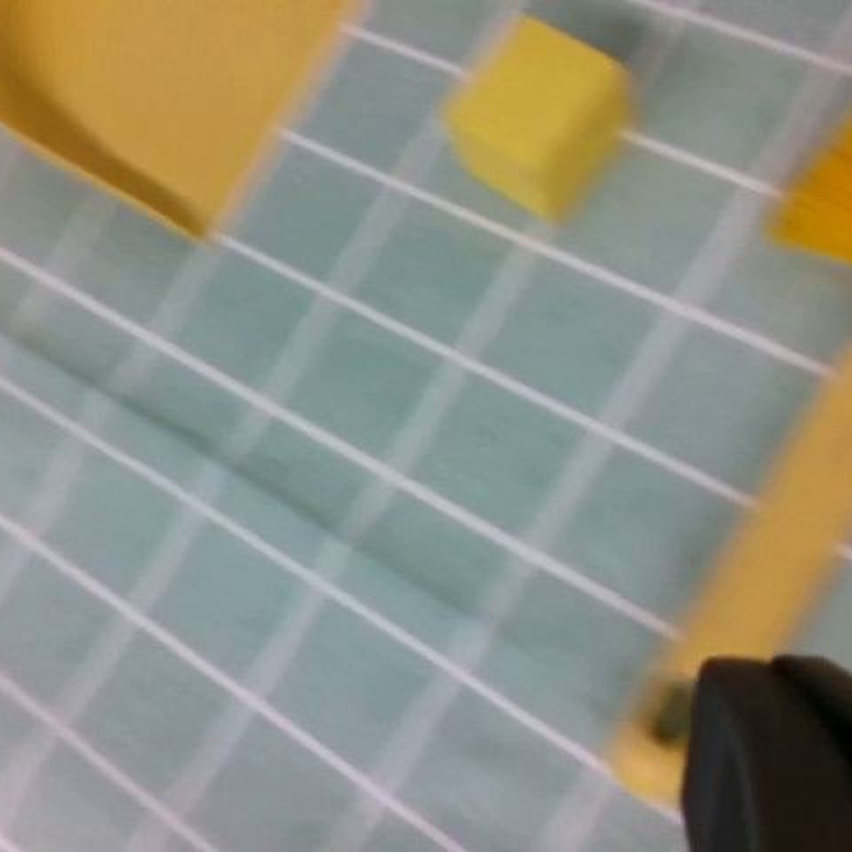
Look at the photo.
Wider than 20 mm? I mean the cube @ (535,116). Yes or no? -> Yes
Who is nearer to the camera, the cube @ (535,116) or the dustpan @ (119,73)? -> Pretty sure it's the cube.
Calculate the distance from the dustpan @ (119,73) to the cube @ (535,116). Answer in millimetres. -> Just about 161 mm.
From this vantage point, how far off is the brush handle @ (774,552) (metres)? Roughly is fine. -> Estimated at 0.26 m.
